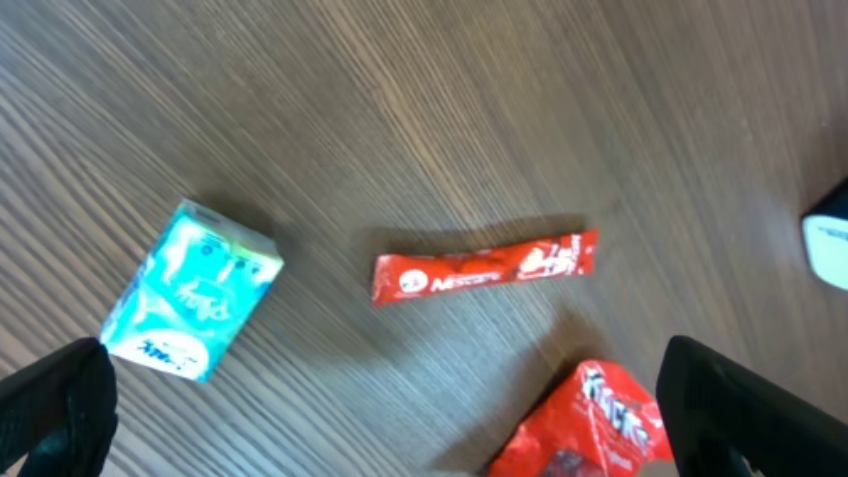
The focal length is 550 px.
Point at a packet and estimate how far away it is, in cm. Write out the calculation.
Location: (211, 265)
Edge pixels: (147, 364), (238, 224)
Apparent span = sqrt((238 - 147)^2 + (364 - 224)^2) = 167 px
Actual span: about 7.4 cm
Distance from the camera = focal length * actual span / apparent span = 550 * 7.4 / 167 = 24.4 cm
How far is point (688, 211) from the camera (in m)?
0.389
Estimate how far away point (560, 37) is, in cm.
30.3
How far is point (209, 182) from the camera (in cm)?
25.7
